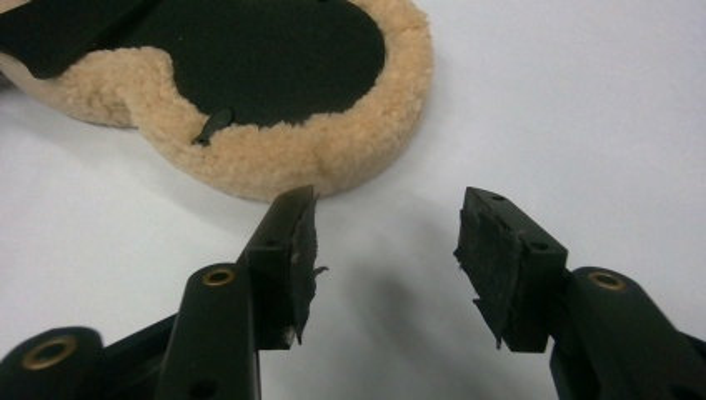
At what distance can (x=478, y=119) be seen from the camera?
172mm

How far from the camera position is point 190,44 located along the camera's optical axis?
15.6 centimetres

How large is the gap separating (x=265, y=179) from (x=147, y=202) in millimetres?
60

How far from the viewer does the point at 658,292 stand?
5.21 inches

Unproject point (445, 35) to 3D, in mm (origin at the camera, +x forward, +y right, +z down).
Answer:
(203, 52, -92)

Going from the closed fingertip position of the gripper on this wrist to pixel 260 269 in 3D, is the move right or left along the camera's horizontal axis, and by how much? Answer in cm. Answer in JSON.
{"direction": "left", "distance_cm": 2.7}

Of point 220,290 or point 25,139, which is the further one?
point 25,139

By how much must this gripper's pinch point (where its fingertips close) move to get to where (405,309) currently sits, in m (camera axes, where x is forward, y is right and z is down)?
(0.016, 0.010, 0.032)

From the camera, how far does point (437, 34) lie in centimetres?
20.4

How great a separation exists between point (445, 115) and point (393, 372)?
0.12 meters

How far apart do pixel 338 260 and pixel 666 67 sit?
205 millimetres

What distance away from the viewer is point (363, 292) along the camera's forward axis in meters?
0.13

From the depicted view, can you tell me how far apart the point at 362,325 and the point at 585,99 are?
0.515 ft

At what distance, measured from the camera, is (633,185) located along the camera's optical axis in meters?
0.15

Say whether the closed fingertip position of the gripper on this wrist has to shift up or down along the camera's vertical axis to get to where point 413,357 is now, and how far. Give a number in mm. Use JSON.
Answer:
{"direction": "down", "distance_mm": 46}

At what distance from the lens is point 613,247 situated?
141 millimetres

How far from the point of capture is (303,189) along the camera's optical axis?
11.6 centimetres

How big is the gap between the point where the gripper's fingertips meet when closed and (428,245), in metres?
0.04

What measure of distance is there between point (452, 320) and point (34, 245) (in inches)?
6.29

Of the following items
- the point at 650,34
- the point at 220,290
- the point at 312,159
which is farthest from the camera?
the point at 650,34

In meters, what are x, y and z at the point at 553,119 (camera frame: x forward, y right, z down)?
(0.173, 0.097, -0.039)

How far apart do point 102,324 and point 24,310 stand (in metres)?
0.03

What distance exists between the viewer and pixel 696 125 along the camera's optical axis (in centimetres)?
17.3

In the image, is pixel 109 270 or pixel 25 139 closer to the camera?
pixel 109 270

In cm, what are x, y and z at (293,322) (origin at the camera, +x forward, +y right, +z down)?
(7.4, -1.2, 2.5)

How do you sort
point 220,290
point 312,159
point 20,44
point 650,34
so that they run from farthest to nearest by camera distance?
point 650,34, point 20,44, point 312,159, point 220,290

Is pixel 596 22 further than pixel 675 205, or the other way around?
pixel 596 22
